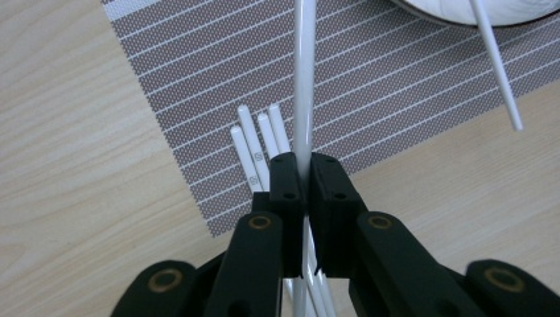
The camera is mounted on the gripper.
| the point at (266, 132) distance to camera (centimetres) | 18 |
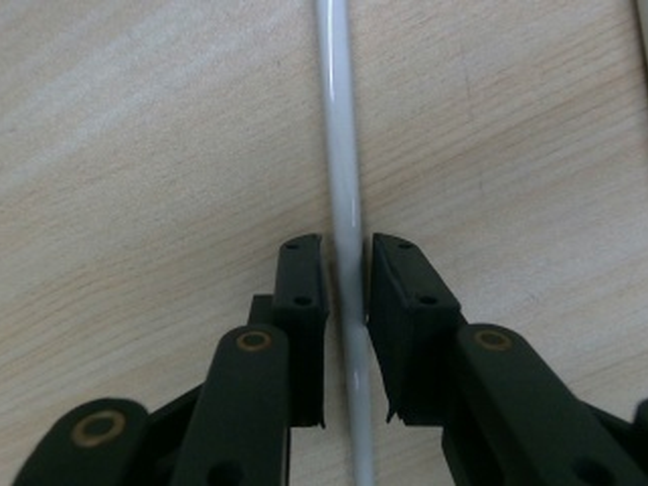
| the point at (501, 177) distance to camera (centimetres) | 11 |
